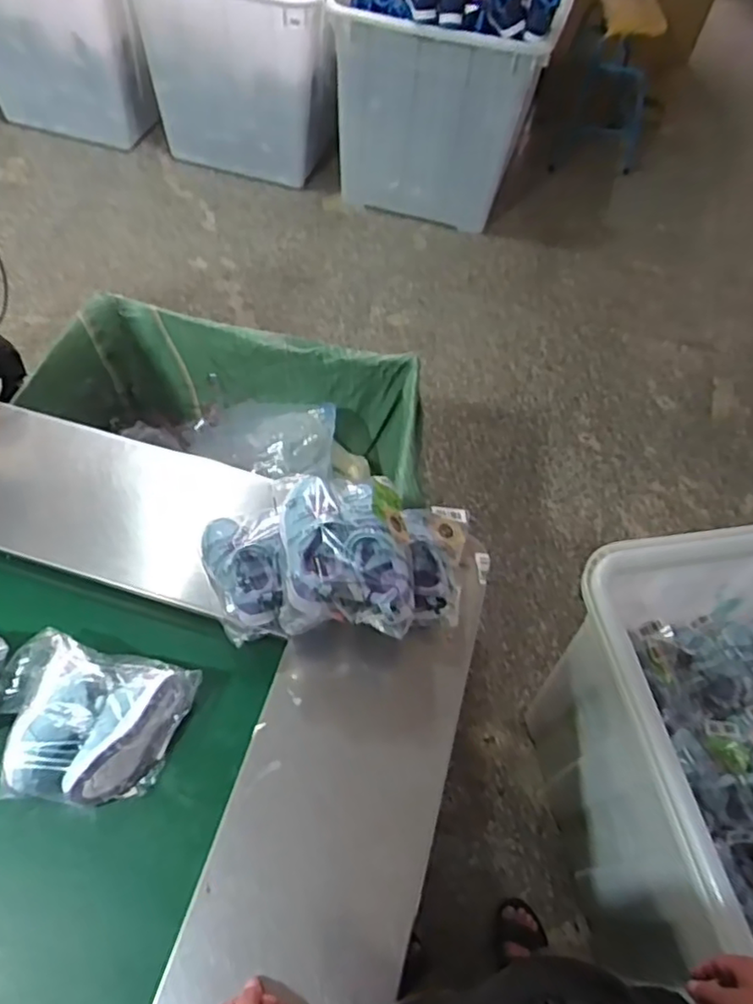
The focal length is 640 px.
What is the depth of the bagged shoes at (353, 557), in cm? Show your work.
Edges: (305, 477), (305, 632)
Actual span ≈ 20.2 cm
Span in pixels = 632 - 477 = 155 px
Distance = focal length * actual span / span in pixels = 640 * 20.2 / 155 = 83.4 cm
